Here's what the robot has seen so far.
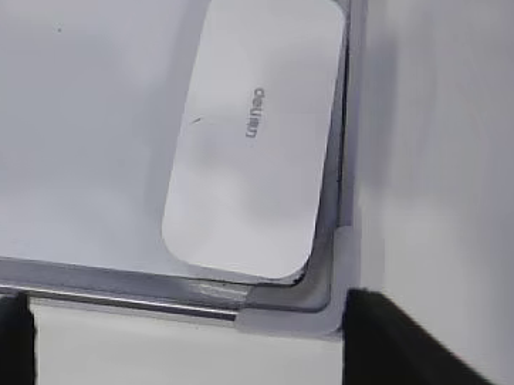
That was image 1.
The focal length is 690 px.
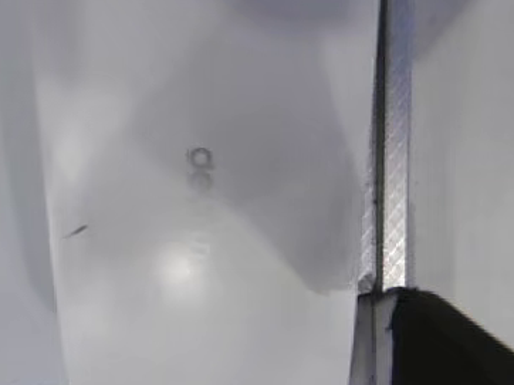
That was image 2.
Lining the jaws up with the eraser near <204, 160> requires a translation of 0.4 cm to the right and 2.2 cm up.
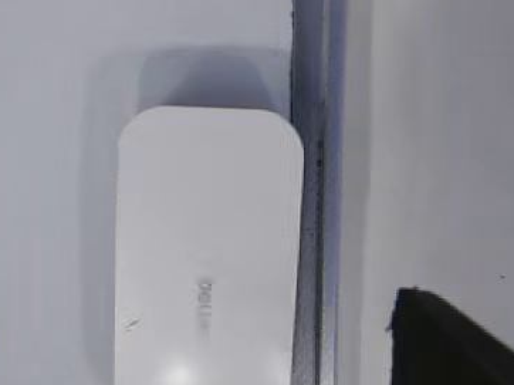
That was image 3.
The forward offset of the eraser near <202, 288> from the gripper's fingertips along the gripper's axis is 10.7 cm.
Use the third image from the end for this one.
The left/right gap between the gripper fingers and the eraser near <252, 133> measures 3.1 cm to the right.
